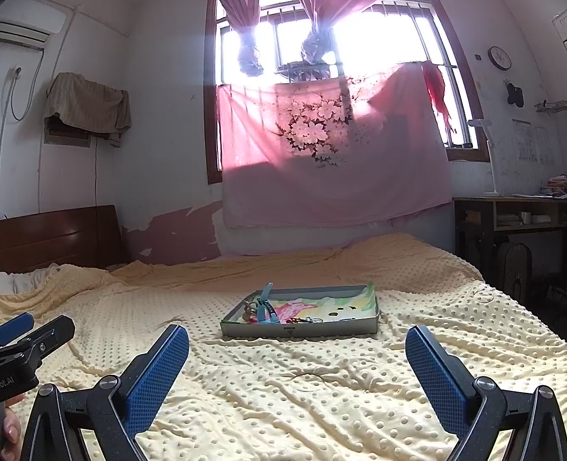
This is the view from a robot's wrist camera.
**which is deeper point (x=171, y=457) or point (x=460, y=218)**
point (x=460, y=218)

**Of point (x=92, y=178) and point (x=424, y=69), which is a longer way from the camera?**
point (x=92, y=178)

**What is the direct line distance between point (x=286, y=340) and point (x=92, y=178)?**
1.851 m

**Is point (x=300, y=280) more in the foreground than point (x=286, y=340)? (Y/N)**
N

